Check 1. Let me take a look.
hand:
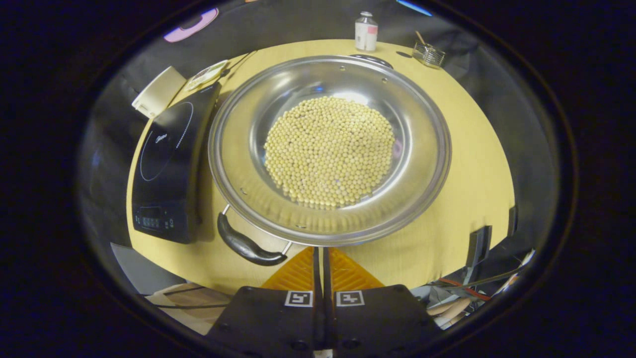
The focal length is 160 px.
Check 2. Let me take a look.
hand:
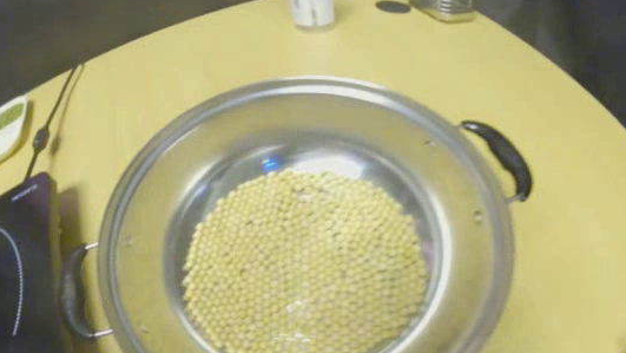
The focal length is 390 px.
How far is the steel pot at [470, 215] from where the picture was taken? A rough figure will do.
Approx. 10 inches.
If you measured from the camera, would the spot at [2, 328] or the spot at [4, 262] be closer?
The spot at [2, 328].
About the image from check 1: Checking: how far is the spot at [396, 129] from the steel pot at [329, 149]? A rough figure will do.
Approx. 4 inches.
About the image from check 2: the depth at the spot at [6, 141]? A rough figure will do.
Approx. 17 inches.
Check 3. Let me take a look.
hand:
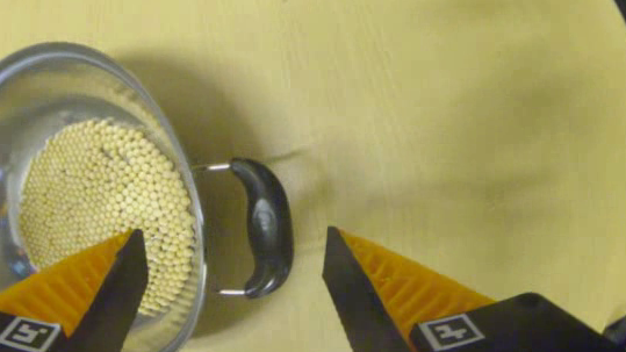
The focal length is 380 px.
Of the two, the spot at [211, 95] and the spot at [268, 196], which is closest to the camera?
The spot at [268, 196].
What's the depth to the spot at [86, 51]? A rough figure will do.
Approx. 7 inches.
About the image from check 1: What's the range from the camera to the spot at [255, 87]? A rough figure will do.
Approx. 7 inches.
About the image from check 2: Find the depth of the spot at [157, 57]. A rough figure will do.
Approx. 20 inches.
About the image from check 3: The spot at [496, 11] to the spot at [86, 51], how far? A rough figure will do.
Approx. 11 inches.
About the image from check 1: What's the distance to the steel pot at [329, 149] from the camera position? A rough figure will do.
Approx. 8 inches.
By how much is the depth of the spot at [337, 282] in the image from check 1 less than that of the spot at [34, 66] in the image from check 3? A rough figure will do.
5 inches.
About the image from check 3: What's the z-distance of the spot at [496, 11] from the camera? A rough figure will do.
Approx. 9 inches.
